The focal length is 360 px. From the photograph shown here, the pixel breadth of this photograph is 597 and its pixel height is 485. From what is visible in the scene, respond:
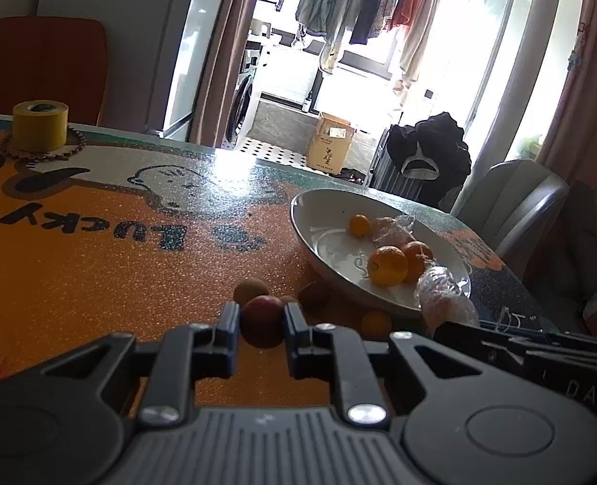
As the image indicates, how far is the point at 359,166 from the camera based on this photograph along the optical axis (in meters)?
2.936

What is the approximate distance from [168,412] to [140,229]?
0.267 metres

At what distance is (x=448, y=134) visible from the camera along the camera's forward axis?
1498 millimetres

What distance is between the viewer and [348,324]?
28.4 centimetres

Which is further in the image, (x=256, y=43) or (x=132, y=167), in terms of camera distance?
(x=256, y=43)

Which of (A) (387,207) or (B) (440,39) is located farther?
(B) (440,39)

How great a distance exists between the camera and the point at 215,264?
0.294m

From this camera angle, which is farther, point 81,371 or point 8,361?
point 8,361

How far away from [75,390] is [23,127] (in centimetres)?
42.2

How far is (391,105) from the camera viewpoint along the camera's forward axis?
2.621 metres

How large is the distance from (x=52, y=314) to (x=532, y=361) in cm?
25.7

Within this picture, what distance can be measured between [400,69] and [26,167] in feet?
7.754

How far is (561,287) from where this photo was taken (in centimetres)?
135.9

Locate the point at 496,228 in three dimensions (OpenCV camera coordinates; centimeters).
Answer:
(84.5, -4.9, 134.0)

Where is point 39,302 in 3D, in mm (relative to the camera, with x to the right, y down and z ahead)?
(-172, 43, 189)

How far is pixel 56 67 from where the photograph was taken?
68.3 centimetres

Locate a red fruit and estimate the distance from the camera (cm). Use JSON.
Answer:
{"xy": [262, 319], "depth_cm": 13.8}

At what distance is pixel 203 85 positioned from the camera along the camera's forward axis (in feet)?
3.761
